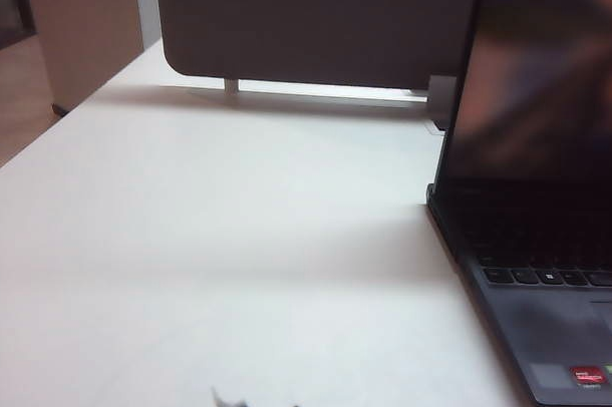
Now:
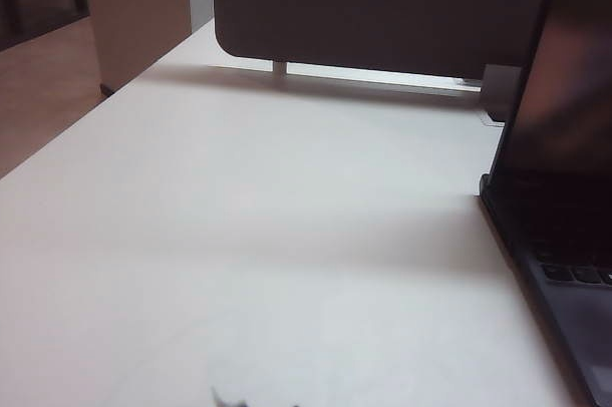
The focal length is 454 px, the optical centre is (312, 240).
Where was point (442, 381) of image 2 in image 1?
[395, 389]
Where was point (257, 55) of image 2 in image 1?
[207, 73]
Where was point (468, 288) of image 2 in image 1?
[417, 295]
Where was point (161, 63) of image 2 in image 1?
[112, 84]
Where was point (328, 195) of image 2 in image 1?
[282, 212]
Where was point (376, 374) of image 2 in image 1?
[332, 387]
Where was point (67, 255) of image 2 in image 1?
[17, 290]
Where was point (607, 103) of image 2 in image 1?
[537, 113]
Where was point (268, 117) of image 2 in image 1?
[221, 136]
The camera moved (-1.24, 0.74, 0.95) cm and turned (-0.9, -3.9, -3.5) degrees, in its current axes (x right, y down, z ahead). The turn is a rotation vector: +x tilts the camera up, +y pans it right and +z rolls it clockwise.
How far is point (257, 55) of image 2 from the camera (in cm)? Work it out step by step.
In image 1: (207, 73)
Lens distortion: small
Without the rotation = (207, 73) rotated by (0.9, 3.9, 3.5) degrees = (249, 62)
Parallax in x = 249 - 257 = -8 px, too small to triangulate
Depth ≈ 72.0 cm
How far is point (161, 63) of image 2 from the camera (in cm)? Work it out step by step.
In image 1: (112, 84)
Lens distortion: small
Without the rotation = (112, 84) rotated by (0.9, 3.9, 3.5) degrees = (157, 69)
Parallax in y = 69 - 63 = 6 px, too small to triangulate
Depth ≈ 74.9 cm
